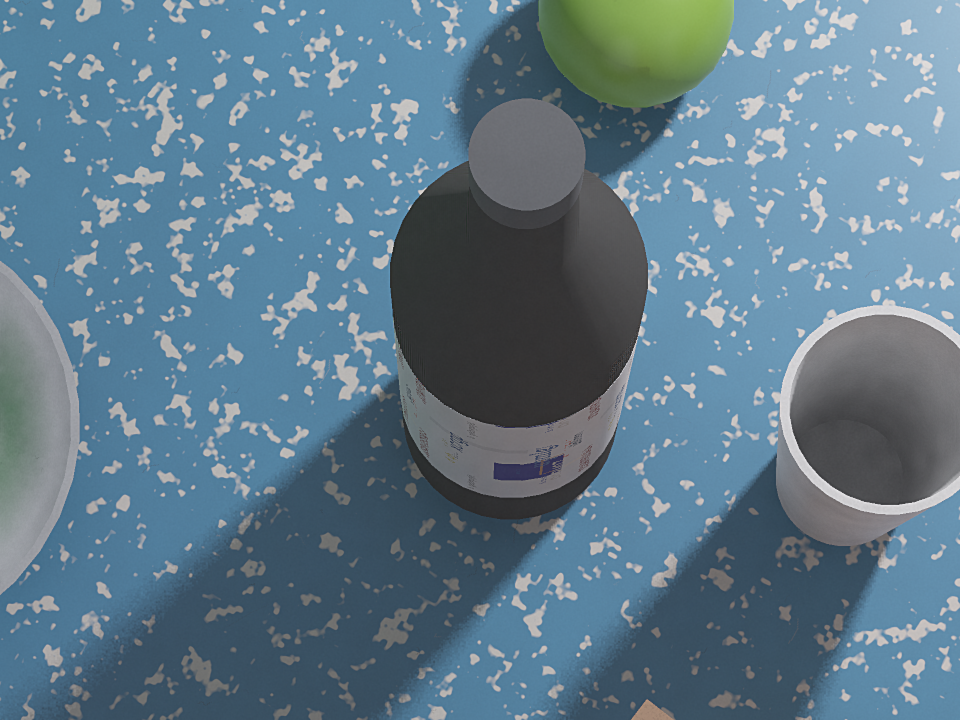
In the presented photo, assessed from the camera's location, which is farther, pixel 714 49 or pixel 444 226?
pixel 714 49

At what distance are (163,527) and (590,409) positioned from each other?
0.203 m

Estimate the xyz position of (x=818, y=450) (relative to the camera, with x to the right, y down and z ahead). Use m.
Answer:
(0.119, 0.032, 1.040)

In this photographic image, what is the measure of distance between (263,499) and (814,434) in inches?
7.70

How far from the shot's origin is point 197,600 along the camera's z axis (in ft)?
3.379

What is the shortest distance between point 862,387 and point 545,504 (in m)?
0.116

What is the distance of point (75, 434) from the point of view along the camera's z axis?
1.012 m

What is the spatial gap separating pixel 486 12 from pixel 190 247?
0.139m

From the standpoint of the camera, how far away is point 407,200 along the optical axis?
1.065 metres

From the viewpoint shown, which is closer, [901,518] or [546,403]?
[546,403]

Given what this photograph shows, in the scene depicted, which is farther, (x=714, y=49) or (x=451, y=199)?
(x=714, y=49)

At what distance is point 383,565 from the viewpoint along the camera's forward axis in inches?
40.68

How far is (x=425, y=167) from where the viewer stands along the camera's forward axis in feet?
3.504

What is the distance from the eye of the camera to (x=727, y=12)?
1.034 metres

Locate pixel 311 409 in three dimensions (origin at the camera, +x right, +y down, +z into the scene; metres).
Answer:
(-0.060, 0.018, 1.047)

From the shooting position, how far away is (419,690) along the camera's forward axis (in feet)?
3.356

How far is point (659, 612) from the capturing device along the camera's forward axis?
1.030 meters
